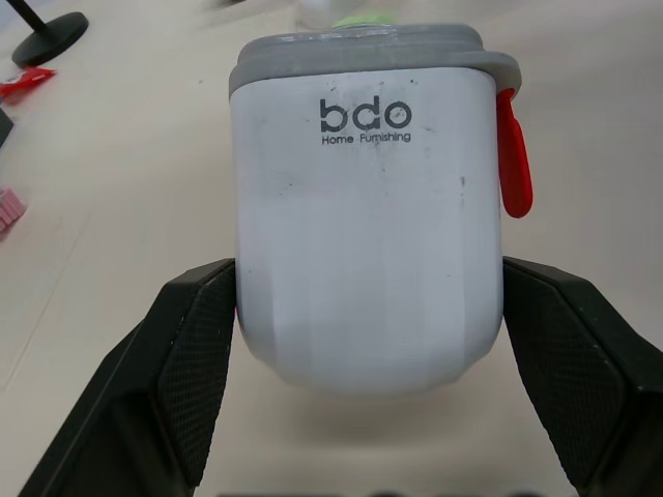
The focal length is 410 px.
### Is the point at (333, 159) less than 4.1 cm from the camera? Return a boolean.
false

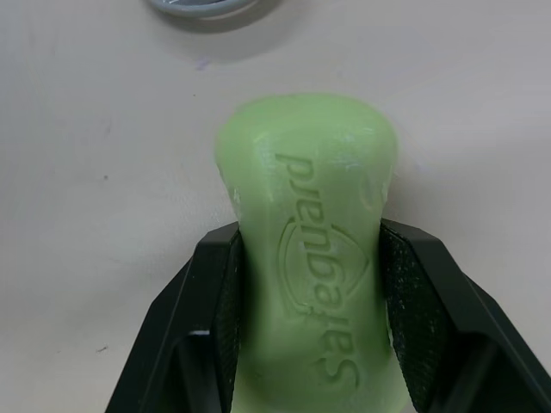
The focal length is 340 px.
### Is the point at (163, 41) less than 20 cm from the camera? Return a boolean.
true

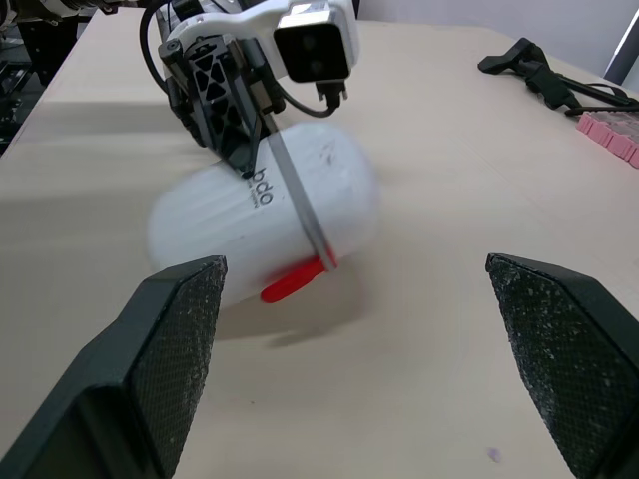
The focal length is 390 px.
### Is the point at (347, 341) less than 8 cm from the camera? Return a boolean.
false

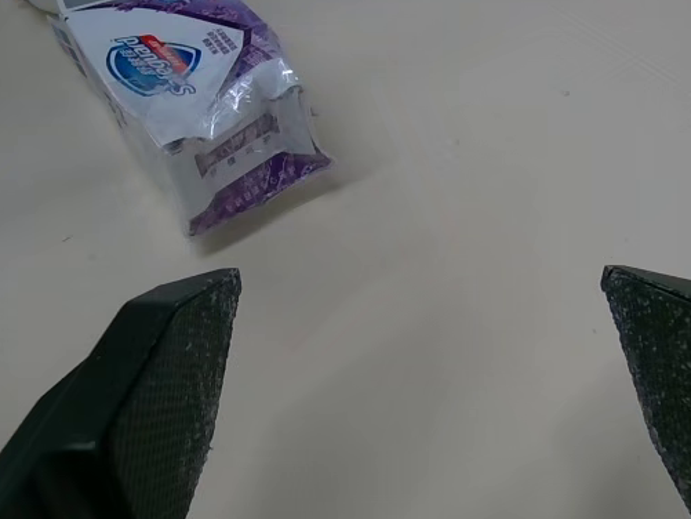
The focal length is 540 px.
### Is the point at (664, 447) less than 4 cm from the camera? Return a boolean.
false

